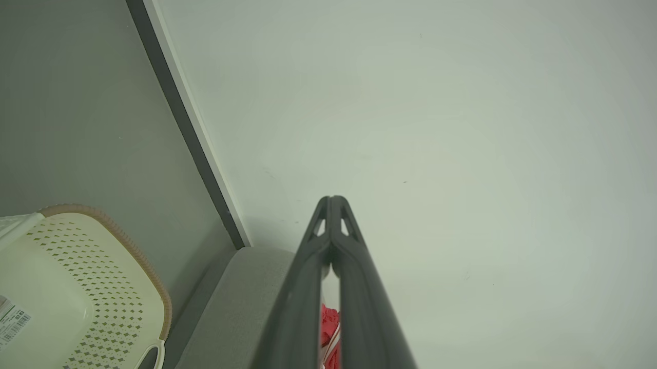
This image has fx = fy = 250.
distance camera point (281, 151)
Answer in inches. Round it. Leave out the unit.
26
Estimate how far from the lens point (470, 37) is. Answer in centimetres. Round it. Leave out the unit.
50
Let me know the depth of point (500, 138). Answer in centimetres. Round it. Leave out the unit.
60
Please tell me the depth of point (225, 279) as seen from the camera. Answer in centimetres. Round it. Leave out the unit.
68
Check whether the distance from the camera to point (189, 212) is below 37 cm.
No
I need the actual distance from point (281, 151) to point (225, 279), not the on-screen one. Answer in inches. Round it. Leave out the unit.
15
